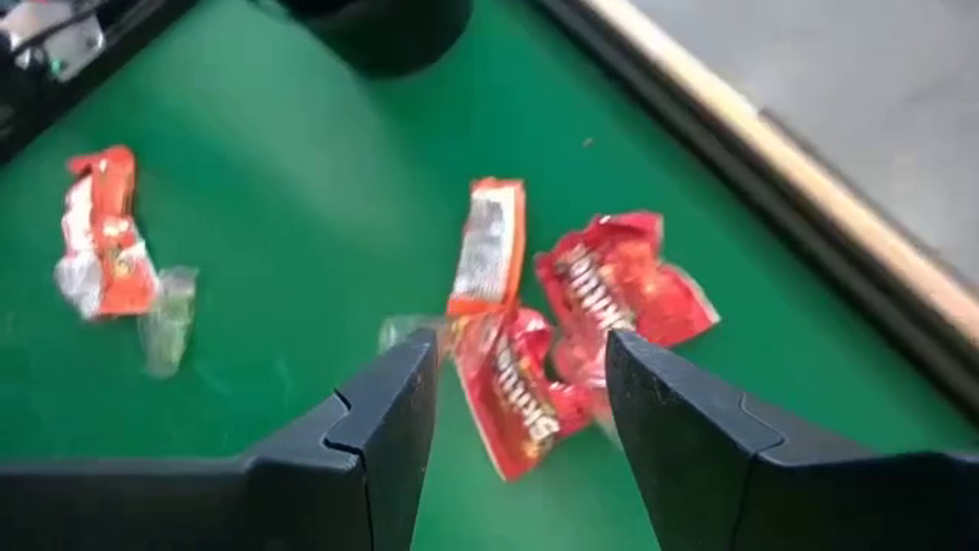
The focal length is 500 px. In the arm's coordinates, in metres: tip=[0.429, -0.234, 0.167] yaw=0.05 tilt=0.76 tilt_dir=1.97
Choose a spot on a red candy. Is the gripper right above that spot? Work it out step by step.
Red candy: pixel (528, 412)
Spot straight below the gripper: (604, 411)
Error right in the image ~ -0.035 m
Error up in the image ~ 0.000 m
Image right, in the arm's axes = (cos(yaw), sin(yaw)) = (cos(0.05), sin(0.05)) = (0.999, 0.050)
Image up, in the arm's axes = (-sin(yaw), cos(yaw)) = (-0.050, 0.999)
Move = error right * image right + error up * image up = -0.035 * (0.999, 0.050) + 0.000 * (-0.050, 0.999) = (-0.035, -0.002) m
New position = tip + move = (0.429, -0.234) + (-0.035, -0.002) = (0.394, -0.236) m
Length of the move = sqrt((-0.035)**2 + (-0.002)**2) = 0.035 m
Lined up (within 0.02 m)? 0.035 >= 0.02, so no
